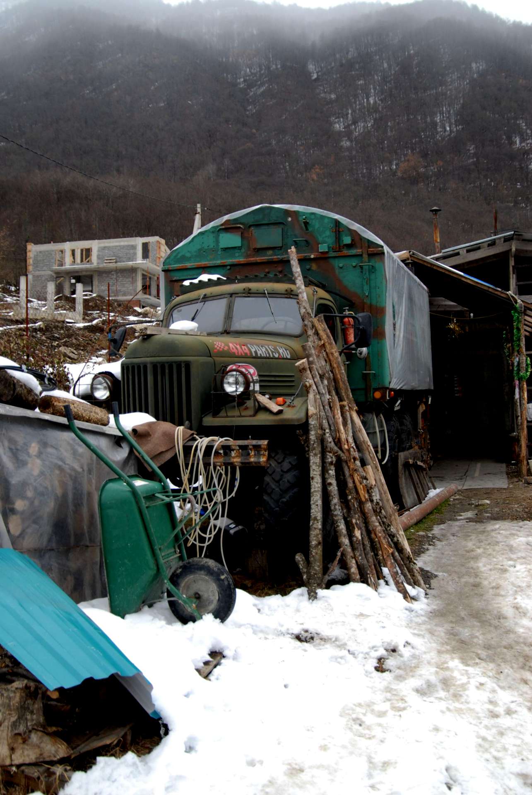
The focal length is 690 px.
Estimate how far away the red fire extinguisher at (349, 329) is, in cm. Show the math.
Opposite edges: (347, 316), (349, 345)
True span ≈ 33.2 cm
Span in pixels = sqrt((349 - 347)^2 + (345 - 316)^2) = 29 px
Distance = focal length * true span / span in pixels = 690 * 33.2 / 29 = 789.9 cm
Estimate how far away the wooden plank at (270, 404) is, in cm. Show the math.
Opposite edges: (255, 393), (280, 413)
True span ≈ 26.3 cm
Span in pixels = sqrt((280 - 255)^2 + (413 - 393)^2) = 32 px
Distance = focal length * true span / span in pixels = 690 * 26.3 / 32 = 567.1 cm
